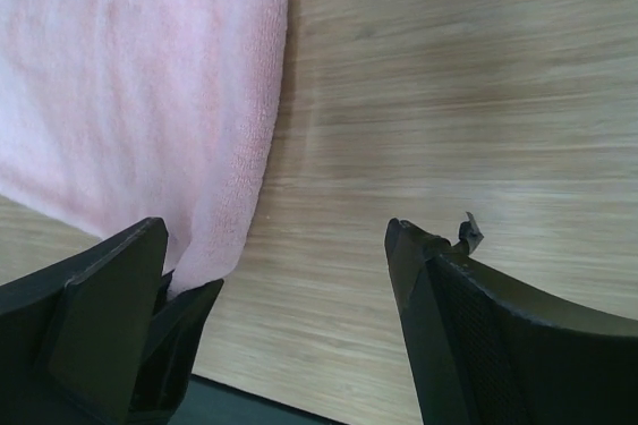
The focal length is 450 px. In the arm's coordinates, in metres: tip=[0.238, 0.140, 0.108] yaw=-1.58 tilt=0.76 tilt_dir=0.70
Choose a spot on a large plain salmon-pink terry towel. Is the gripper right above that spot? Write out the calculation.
Large plain salmon-pink terry towel: at (108, 100)
Where the gripper would land: (377, 158)
Offset right in the picture ≈ -0.179 m
Offset up in the picture ≈ 0.016 m
Picture right, in the arm's axes = (cos(yaw), sin(yaw)) = (cos(-1.58), sin(-1.58)) = (-0.009, -1.000)
Picture up, in the arm's axes = (-sin(yaw), cos(yaw)) = (1.000, -0.009)
Move = offset right × picture right + offset up × picture up = -0.179 × (-0.009, -1.000) + 0.016 × (1.000, -0.009) = (0.018, 0.179) m
New position = tip + move = (0.238, 0.140) + (0.018, 0.179) = (0.256, 0.319) m
Distance to move = √(0.018² + 0.179²) = 0.180 m
Lined up (within 0.02 m)? 0.180 ≥ 0.02, so no
